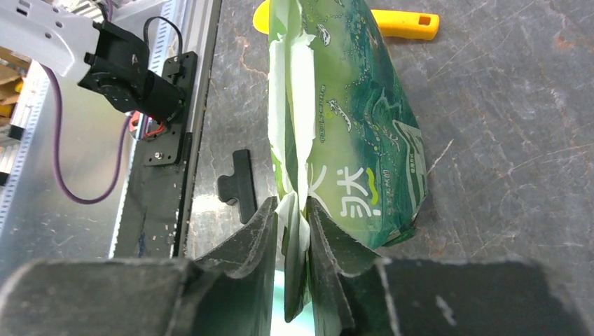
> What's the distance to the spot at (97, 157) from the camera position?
~54.4 cm
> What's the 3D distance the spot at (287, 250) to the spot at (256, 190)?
~27.1 cm
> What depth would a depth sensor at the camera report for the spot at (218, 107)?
~45.7 cm
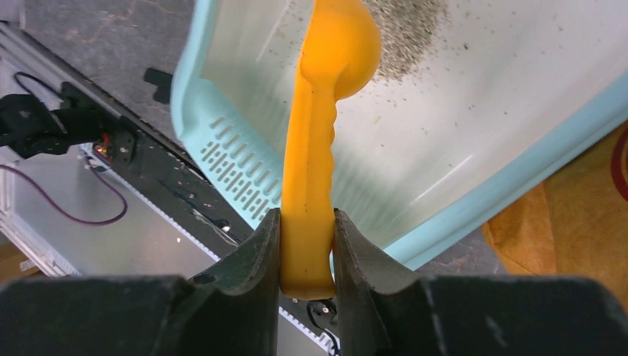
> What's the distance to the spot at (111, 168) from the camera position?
~60.4 cm
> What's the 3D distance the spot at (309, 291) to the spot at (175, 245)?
~54.1 cm
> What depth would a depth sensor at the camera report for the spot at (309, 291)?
~12.3 cm
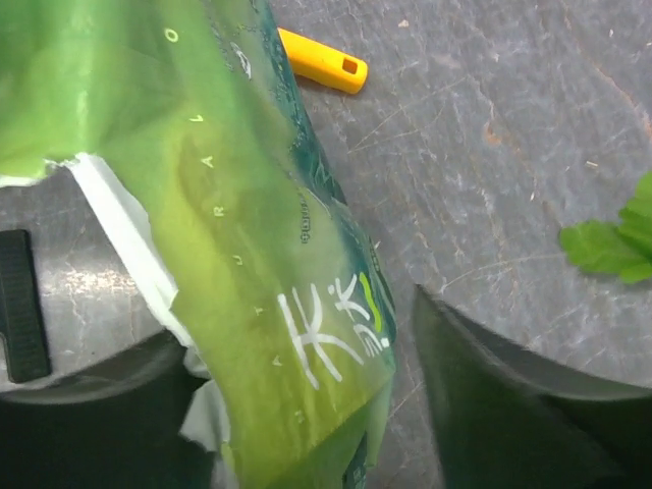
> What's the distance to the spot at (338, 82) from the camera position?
~34.3 cm
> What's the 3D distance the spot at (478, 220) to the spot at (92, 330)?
~28.7 cm
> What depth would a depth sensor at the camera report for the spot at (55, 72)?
~10.4 cm
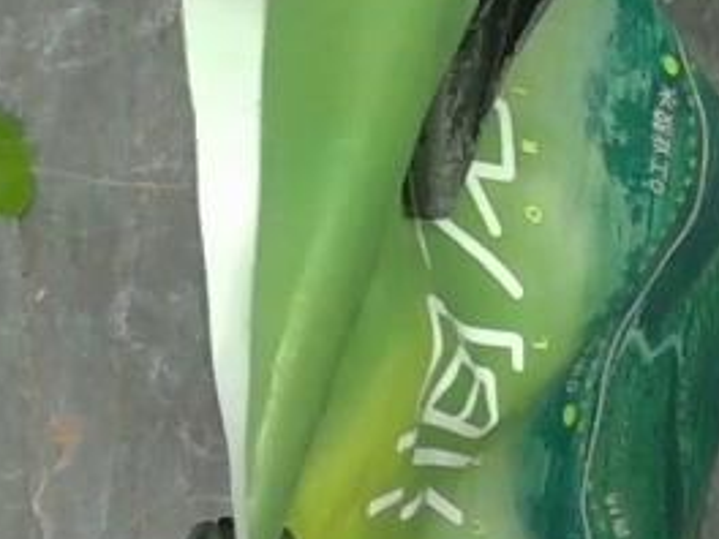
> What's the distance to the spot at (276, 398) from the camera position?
~12.1 cm
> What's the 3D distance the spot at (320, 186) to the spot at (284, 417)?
~2.4 cm
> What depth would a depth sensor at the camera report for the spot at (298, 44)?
~12.8 cm
